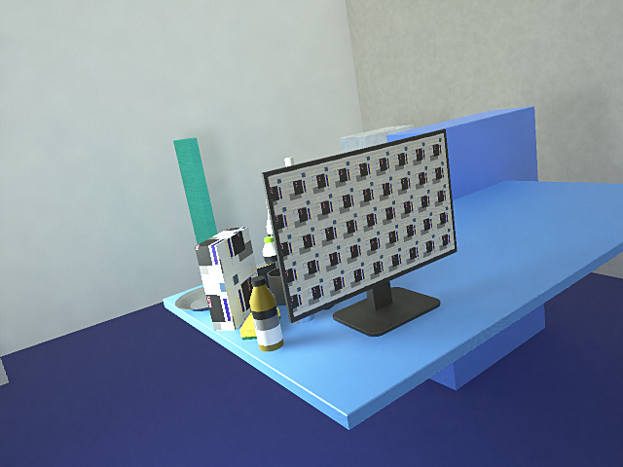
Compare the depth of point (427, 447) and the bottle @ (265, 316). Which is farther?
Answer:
point (427, 447)
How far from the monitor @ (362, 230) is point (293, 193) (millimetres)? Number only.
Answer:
200
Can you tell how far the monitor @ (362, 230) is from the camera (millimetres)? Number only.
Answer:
1102
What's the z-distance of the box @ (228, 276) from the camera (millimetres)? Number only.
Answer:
1198
